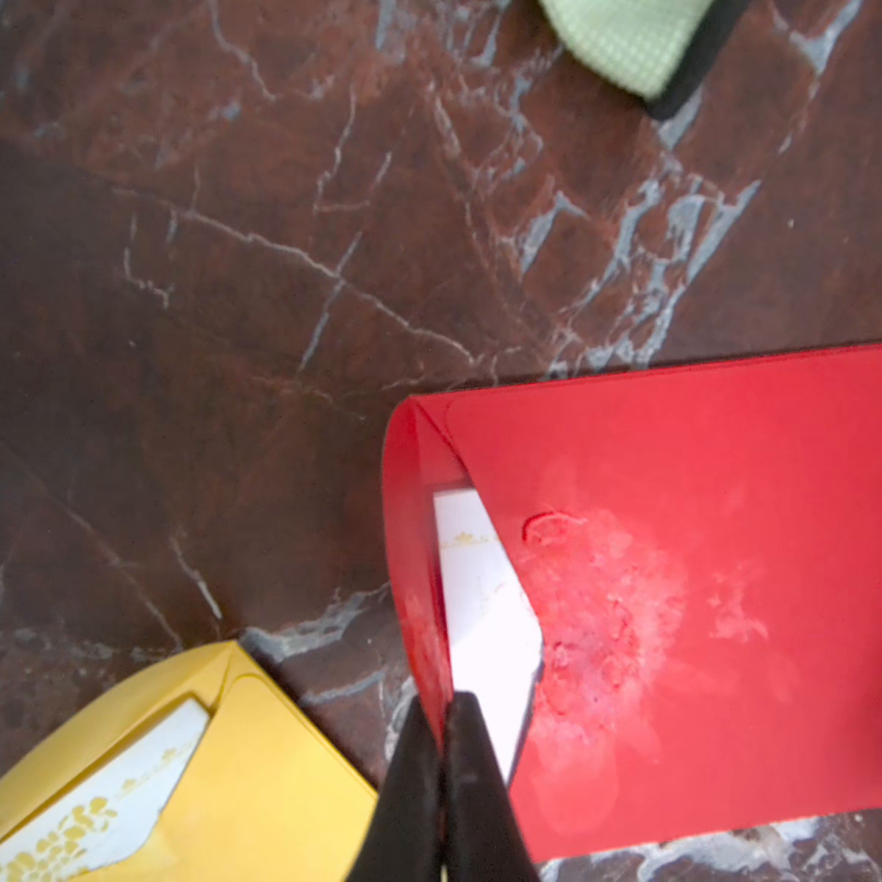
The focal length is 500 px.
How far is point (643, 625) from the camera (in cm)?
11.5
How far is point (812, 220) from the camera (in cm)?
10.2
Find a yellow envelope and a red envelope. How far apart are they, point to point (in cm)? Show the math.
Yellow envelope: at (268, 806), depth ≈ 12.0 cm
Red envelope: at (694, 497), depth ≈ 11.0 cm
Gap across the image ≈ 12.1 cm
Depth gap = 12.0 - 11.0 = 1.0 cm
Total distance = sqrt(gap across the image^2 + depth gap^2) = sqrt(12.1^2 + 1.0^2) = 12.1 cm
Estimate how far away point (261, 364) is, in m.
0.104
